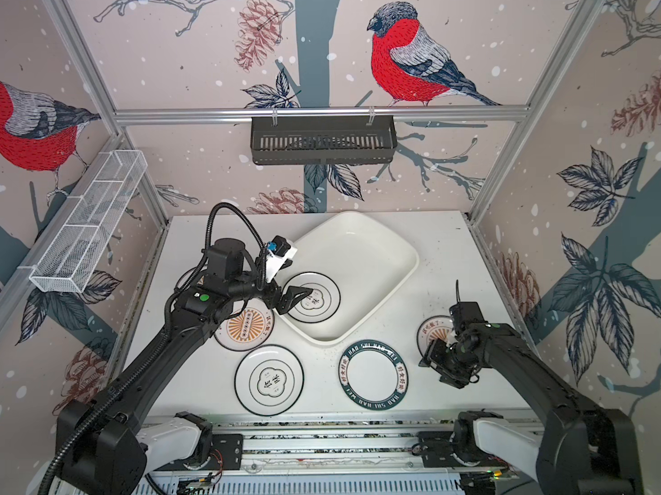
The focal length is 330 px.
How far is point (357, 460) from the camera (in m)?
0.738
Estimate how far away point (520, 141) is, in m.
0.996
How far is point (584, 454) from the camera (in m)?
0.406
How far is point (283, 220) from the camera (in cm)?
126.0
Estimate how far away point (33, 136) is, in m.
0.709
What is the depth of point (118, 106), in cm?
94.0
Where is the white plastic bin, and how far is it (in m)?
(370, 265), 1.094 m
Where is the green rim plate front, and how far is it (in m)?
(373, 374), 0.861 m
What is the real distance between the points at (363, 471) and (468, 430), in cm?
24.8
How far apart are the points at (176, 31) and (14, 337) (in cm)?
78.2
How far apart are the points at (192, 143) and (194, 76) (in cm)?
20.7
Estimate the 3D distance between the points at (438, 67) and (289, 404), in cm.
96.0
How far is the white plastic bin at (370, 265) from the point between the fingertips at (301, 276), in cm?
41.8
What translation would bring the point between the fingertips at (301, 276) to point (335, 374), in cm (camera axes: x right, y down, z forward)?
9.0, 26.9, 11.4
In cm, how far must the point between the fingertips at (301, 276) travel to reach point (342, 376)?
30.9
